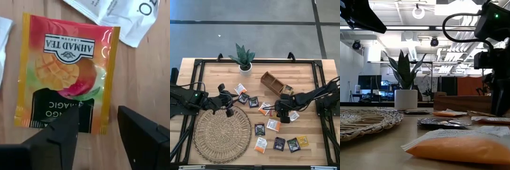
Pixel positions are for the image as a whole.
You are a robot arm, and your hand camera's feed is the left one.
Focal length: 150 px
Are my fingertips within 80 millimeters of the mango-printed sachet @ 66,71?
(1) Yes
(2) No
1
